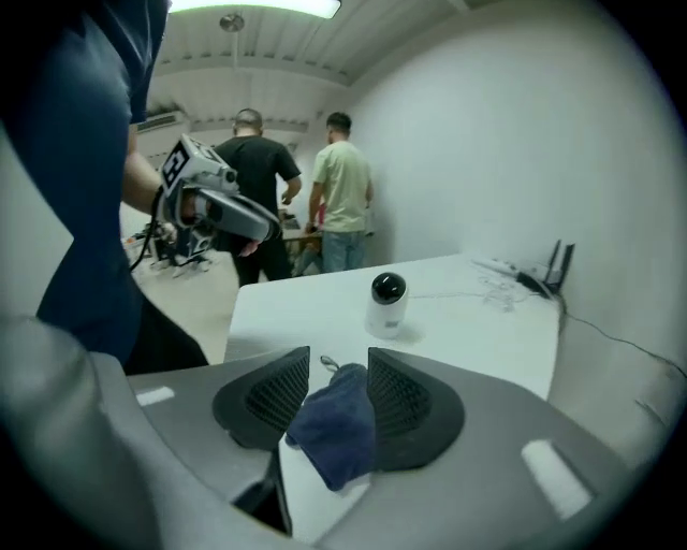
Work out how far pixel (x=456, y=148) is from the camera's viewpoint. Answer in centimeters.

Estimated at 77.3 centimeters.

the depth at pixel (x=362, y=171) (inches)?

It's roughly 44.5 inches from the lens.

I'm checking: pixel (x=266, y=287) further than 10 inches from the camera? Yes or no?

Yes

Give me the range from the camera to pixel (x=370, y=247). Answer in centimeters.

Looks like 176.3 centimeters.

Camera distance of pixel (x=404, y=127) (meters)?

Maybe 1.056 meters.

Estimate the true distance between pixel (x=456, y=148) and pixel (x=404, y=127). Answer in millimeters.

The distance is about 554 millimeters.

